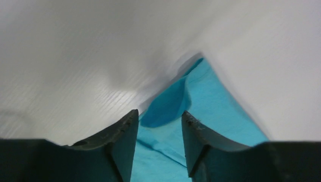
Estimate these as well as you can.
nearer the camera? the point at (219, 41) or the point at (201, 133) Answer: point at (201, 133)
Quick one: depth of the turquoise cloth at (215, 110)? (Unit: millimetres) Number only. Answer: 203
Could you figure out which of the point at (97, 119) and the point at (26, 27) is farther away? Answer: point at (97, 119)
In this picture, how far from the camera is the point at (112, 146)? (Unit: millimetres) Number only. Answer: 74
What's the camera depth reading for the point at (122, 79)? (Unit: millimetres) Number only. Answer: 167
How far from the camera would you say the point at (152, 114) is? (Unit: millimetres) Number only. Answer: 190
